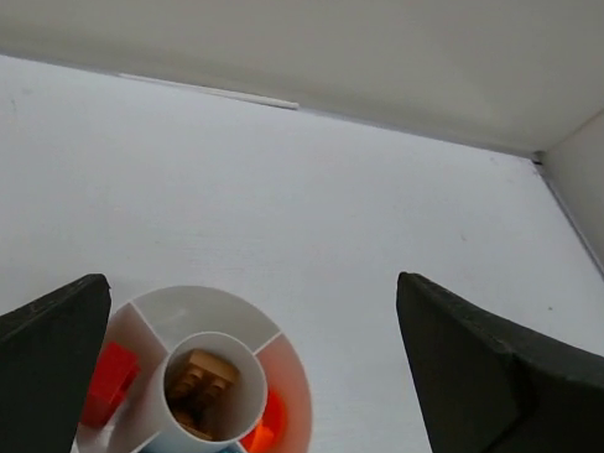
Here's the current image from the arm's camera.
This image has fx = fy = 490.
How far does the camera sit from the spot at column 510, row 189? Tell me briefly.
786 mm, roughly.
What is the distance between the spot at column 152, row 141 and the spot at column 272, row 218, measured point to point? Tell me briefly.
~148 mm
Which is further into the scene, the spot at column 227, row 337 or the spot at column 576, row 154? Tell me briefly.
The spot at column 576, row 154 sits farther back.
